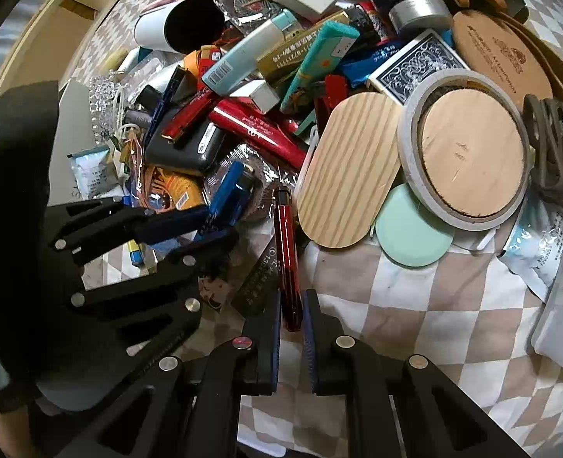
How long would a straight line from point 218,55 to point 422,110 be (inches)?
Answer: 6.6
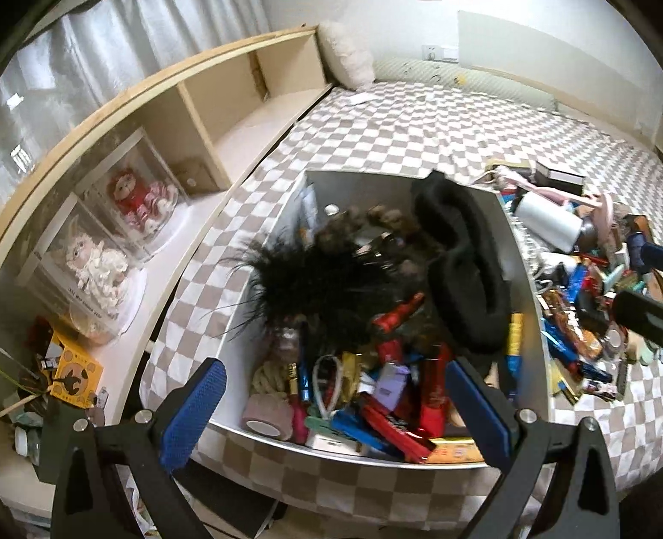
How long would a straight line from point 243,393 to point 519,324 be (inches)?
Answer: 10.2
